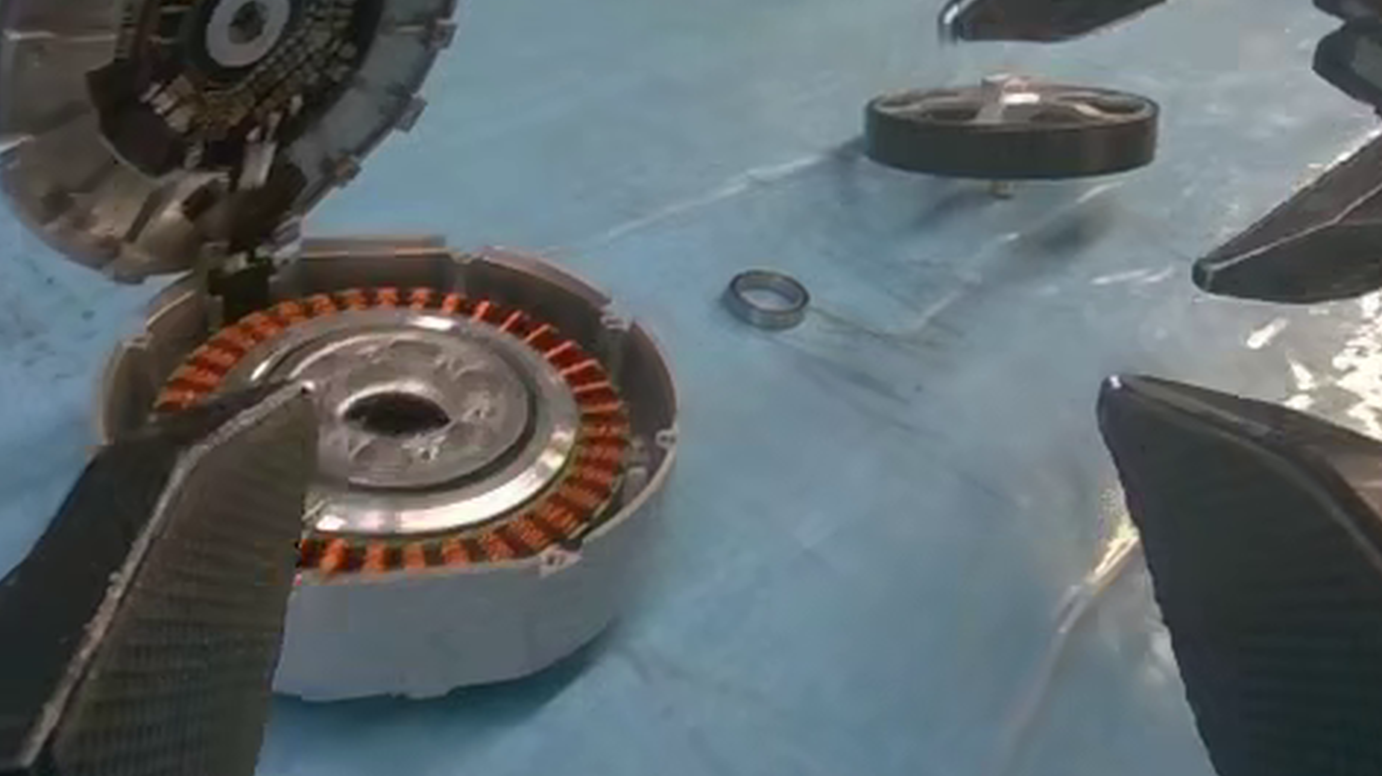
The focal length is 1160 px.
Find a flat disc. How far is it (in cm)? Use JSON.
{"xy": [1008, 130], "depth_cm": 31.3}
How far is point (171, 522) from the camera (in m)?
0.074
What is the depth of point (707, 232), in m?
0.305
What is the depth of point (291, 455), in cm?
9.6
